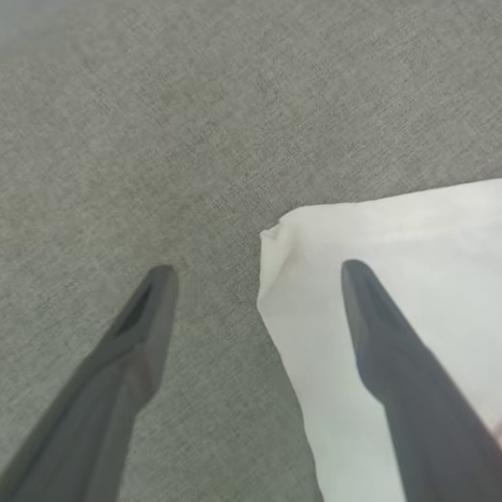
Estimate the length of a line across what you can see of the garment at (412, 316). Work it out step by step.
Real span ≈ 11.1 cm
Opposite edges: (321, 205), (500, 422)
Span in pixels = sqrt((500 - 321)^2 + (422 - 205)^2) = 281 px
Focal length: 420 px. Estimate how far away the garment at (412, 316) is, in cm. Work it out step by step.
Distance = focal length * real span / span in pixels = 420 * 11.1 / 281 = 16.6 cm
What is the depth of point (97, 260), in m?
0.17
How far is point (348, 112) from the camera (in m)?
0.18
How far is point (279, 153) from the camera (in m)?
0.17
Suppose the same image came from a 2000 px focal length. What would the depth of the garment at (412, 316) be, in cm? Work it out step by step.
Distance = focal length * real span / span in pixels = 2000 * 11.1 / 281 = 79.0 cm
